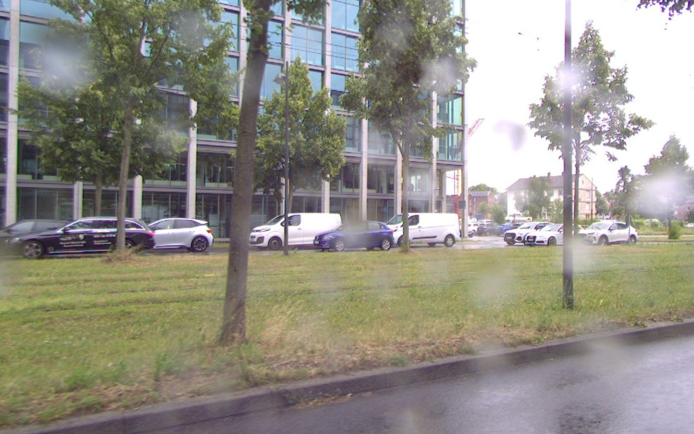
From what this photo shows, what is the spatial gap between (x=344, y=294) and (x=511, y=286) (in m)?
3.30

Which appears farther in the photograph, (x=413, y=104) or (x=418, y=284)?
(x=413, y=104)

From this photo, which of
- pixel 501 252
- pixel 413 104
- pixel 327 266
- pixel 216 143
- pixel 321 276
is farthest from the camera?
pixel 216 143

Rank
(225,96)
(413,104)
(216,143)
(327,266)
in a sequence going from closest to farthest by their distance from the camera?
1. (327,266)
2. (225,96)
3. (413,104)
4. (216,143)

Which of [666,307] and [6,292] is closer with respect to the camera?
[666,307]

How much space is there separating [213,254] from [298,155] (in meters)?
14.4

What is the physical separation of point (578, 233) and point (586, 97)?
9216 millimetres

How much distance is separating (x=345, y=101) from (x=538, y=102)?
9.56 meters

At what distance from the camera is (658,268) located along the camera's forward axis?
43.2ft

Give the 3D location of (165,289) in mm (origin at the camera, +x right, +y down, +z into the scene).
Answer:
(-2989, 1150, 8506)

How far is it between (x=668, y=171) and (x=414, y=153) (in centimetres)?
2432

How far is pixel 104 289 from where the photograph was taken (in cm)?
845

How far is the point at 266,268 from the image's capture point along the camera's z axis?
12.3 metres

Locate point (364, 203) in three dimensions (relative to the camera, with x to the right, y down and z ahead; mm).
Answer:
(1579, -1156, 45728)

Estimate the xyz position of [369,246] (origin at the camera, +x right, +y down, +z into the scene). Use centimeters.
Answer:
(89, 111, 2007)

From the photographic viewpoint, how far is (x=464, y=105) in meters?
51.4

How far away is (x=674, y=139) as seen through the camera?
49.0 metres

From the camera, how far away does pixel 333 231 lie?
23980 millimetres

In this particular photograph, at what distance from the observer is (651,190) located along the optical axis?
1967 inches

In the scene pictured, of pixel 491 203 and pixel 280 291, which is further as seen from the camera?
pixel 491 203

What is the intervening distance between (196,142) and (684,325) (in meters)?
36.6

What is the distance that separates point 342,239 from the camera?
24.1 meters

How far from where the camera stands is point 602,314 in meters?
6.56
